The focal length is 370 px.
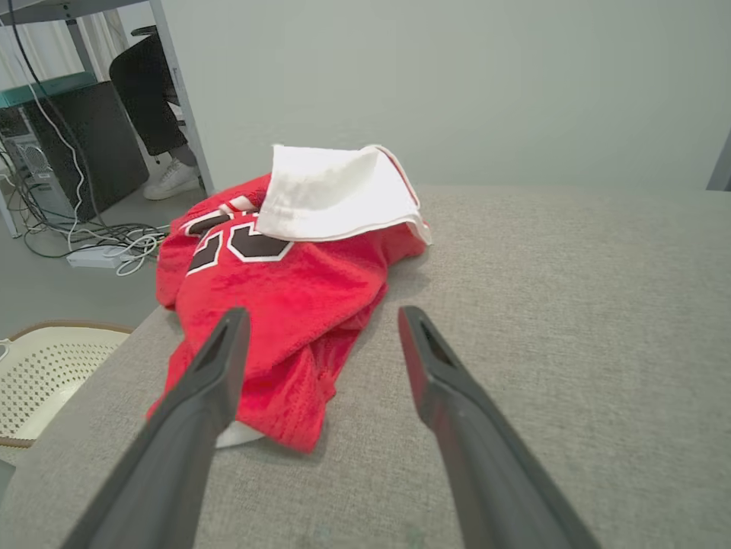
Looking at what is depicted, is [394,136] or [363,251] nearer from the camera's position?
[363,251]

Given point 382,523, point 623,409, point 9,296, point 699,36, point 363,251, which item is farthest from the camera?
point 9,296

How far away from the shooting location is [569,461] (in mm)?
176

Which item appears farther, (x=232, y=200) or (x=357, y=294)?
(x=232, y=200)

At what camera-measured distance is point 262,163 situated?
76.4 centimetres

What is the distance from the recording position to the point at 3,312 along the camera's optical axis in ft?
3.211

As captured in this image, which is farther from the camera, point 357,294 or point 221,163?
point 221,163

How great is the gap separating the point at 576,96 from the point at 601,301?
0.473 metres

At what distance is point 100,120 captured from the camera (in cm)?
129.9

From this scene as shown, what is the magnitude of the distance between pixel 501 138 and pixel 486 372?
537 millimetres

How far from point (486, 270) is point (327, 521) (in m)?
0.199

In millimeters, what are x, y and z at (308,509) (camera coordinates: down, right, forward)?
(106, -26, 168)

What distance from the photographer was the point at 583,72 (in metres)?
0.565

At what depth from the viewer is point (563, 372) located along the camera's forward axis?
0.212 metres

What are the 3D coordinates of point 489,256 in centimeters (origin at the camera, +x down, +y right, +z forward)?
(-1.4, 9.7, 30.6)

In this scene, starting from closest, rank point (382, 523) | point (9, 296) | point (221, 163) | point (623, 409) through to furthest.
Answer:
1. point (382, 523)
2. point (623, 409)
3. point (221, 163)
4. point (9, 296)

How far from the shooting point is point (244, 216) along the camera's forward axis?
24.0 centimetres

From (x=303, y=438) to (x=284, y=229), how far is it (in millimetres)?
112

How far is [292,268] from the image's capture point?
227 millimetres

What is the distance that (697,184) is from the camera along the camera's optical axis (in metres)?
0.622

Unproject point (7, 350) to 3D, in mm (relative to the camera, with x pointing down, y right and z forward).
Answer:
(134, -622, 585)

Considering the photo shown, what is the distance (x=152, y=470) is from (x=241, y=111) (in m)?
0.763

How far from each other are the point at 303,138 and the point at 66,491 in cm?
65.3
